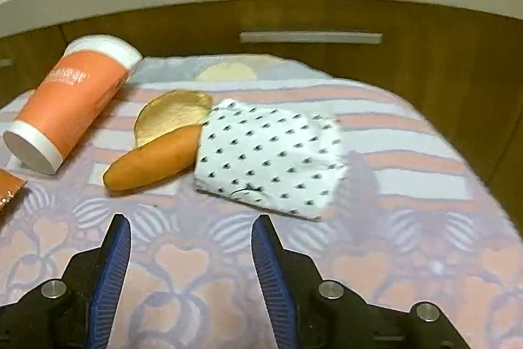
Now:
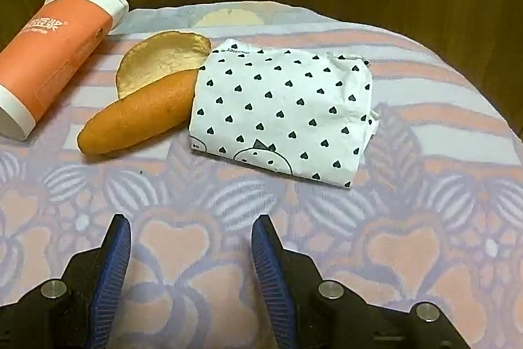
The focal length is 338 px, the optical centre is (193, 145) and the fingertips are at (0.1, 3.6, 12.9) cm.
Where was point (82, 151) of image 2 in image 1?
[106, 187]
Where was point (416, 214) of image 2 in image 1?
[371, 241]
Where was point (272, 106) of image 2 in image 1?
[260, 157]
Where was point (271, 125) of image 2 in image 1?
[259, 171]
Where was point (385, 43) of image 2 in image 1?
[359, 96]
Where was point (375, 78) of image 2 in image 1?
[347, 130]
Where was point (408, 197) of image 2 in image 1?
[366, 227]
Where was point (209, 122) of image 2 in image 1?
[210, 168]
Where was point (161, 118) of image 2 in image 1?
[173, 163]
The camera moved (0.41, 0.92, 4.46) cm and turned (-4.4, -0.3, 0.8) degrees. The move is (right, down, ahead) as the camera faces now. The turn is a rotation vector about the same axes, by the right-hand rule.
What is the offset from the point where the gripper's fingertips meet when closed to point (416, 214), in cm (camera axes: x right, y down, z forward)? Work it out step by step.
In image 1: (371, 241)
Lens distortion: too large to triangulate
Depth ≈ 11.9 cm
Right of the camera ≈ 9.5 cm
Down from the camera ≈ 2.9 cm
From the fingertips = (right, down, depth) - fingertips = (9.5, 2.9, 11.9) - (0.1, 3.6, 12.9) = (9.4, -0.7, -1.0) cm
Between the fingers? no
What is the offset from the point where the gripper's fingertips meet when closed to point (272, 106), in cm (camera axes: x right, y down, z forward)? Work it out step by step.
In image 1: (260, 157)
Lens distortion: small
Without the rotation = (260, 157) rotated by (4.4, 0.3, -0.8) degrees = (262, 130)
Disparity in y = 130 - 106 = 24 px
Pixels from centre = 130 - 145 = -15 px
Depth = (focal length · move down - pixels from centre · move ahead) / disparity = (338 · 0.92 - (-15) · 4.46) / 24 = (310.96 - (-66.9)) / 24 = 377.86 / 24 = 15.7 cm
Right of the camera = (x - centre x) · depth / focal length = (272 - 193) · 15.7 / 338 = 3.7 cm
Down from the camera = (y - centre y) · depth / focal length = (106 - 145) · 15.7 / 338 = -1.8 cm
From the fingertips = (right, down, depth) - fingertips = (3.7, -1.8, 15.7) - (0.1, 3.6, 12.9) = (3.6, -5.4, 2.8) cm
Between the fingers? no
